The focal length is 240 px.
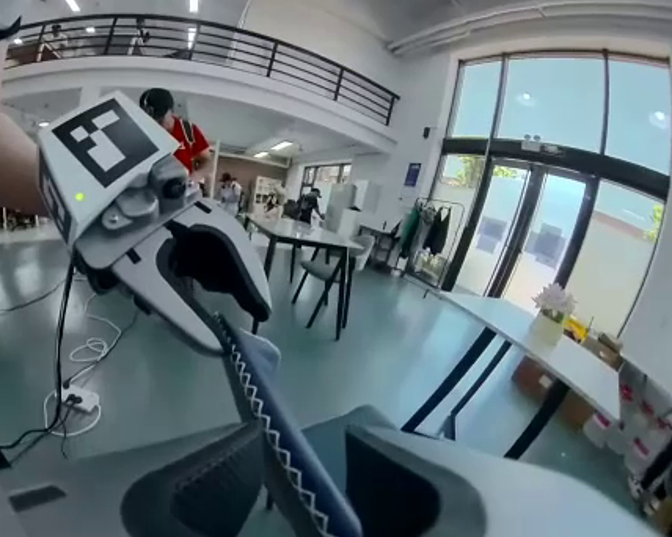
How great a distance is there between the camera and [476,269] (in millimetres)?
3690

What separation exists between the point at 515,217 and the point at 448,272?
4.608 ft

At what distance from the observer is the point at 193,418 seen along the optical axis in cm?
82.9

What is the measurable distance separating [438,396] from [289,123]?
16.832ft

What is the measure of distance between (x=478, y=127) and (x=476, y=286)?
2712mm

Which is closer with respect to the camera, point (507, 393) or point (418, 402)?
point (418, 402)

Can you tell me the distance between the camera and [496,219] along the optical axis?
11.368ft

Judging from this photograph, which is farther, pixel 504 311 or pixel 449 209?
pixel 449 209

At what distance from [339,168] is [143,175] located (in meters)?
6.21

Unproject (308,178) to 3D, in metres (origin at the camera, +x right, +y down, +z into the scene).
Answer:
(-0.666, -2.320, 5.978)

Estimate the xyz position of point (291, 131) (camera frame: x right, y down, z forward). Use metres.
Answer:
(-0.897, -3.000, 4.851)

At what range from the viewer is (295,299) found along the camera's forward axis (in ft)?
7.70

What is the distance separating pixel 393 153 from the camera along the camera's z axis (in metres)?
4.88

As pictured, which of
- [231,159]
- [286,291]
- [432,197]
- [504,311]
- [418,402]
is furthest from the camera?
[231,159]

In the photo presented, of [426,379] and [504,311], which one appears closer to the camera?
[504,311]

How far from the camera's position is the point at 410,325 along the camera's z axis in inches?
99.41

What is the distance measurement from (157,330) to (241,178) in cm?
507.9

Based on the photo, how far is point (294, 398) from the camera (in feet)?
3.80

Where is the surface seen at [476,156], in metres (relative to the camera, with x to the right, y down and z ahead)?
(2.398, -1.969, 3.734)

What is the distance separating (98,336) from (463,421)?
8.153 feet

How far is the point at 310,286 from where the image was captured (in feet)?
9.45

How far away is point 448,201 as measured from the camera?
416.2 centimetres

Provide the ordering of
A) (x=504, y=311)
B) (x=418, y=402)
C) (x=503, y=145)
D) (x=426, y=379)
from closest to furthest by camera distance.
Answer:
(x=504, y=311), (x=418, y=402), (x=426, y=379), (x=503, y=145)
